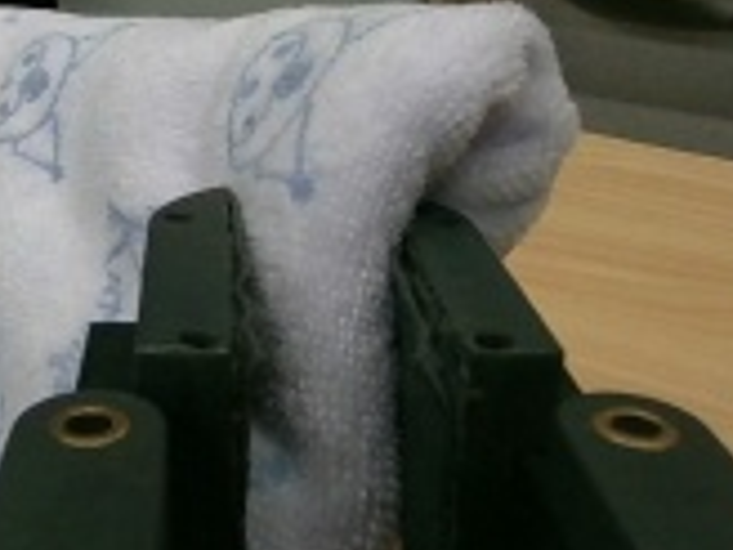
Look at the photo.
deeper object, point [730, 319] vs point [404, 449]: point [730, 319]
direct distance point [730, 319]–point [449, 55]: 36.0 centimetres
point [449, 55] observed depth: 9.7 centimetres
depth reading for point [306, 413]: 9.3 centimetres
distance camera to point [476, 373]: 7.7 centimetres
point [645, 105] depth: 166.1 centimetres
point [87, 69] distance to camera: 14.9 centimetres
